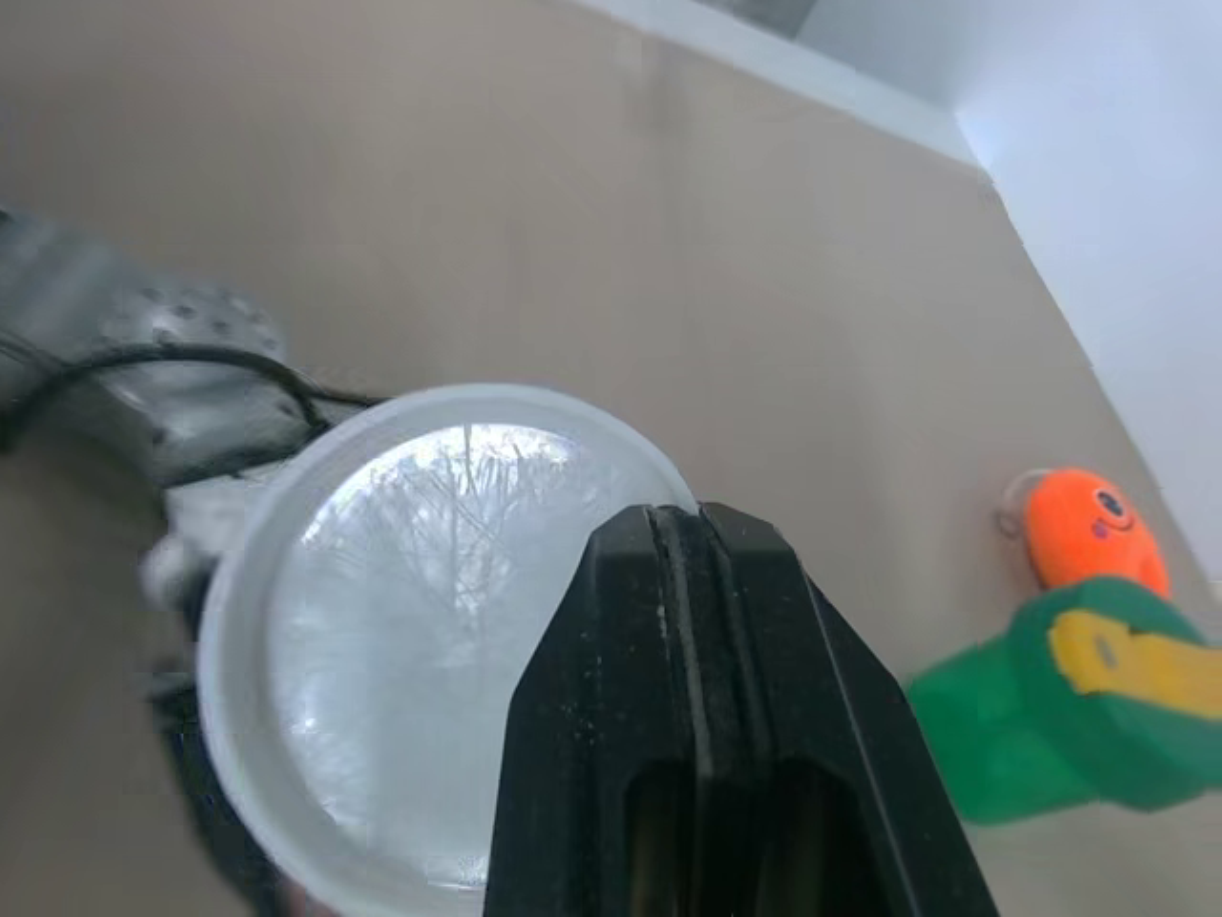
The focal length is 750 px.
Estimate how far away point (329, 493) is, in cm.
10.4
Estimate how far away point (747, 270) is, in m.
0.457
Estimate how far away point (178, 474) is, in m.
0.207
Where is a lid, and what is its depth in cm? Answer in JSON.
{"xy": [384, 600], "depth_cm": 10.4}
